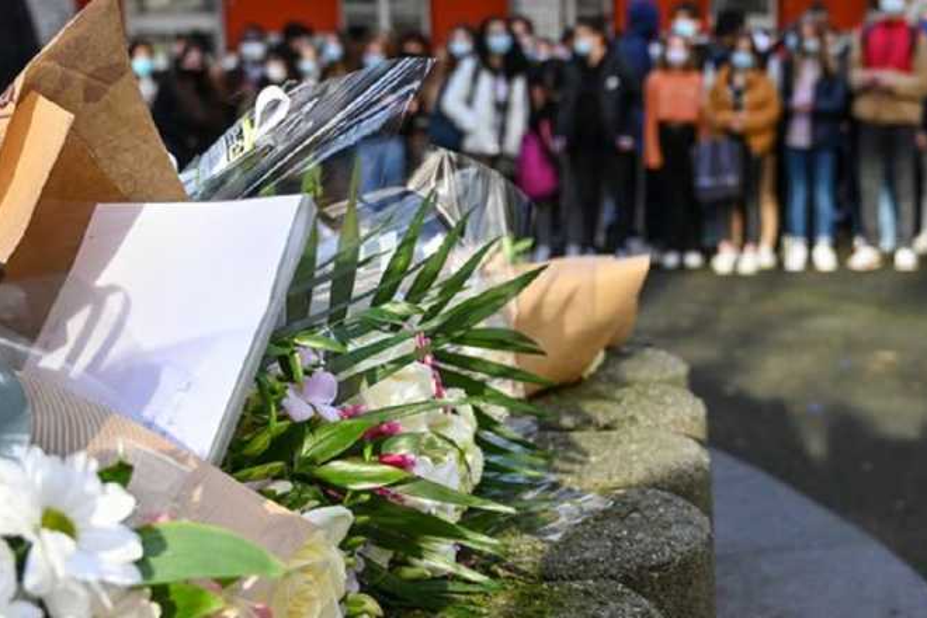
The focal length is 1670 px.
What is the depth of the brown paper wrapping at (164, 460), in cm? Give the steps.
Opposite edges: (21, 381), (301, 547)
Physical size ~ 32.1 cm
Size in pixels = sqrt((301 - 21)**2 + (547 - 381)**2) = 326 px
Depth = focal length * physical size / size in pixels = 1670 * 32.1 / 326 = 164.4 cm
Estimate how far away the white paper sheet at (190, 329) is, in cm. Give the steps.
Opposite edges: (301, 194), (190, 451)
Physical size ~ 30.1 cm
Size in pixels = sqrt((301 - 190)**2 + (451 - 194)**2) = 280 px
Depth = focal length * physical size / size in pixels = 1670 * 30.1 / 280 = 179.5 cm
